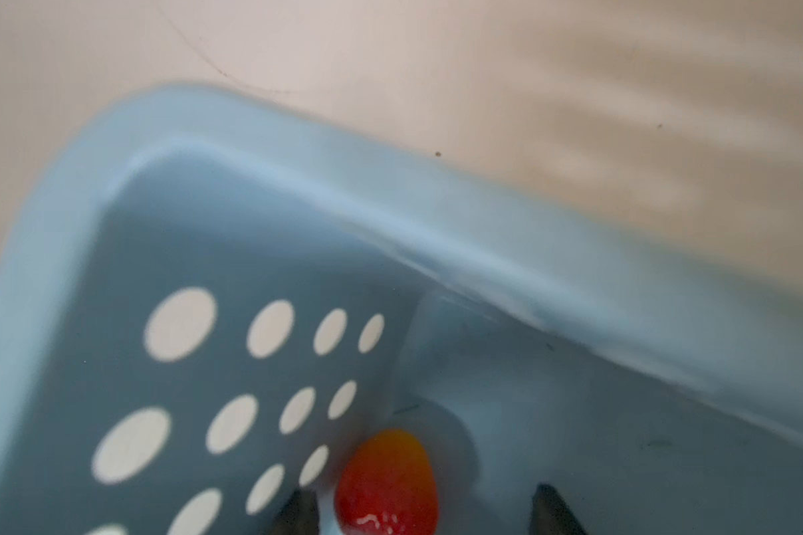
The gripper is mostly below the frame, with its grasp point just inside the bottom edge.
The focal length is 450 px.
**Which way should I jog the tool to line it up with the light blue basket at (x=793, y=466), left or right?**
right

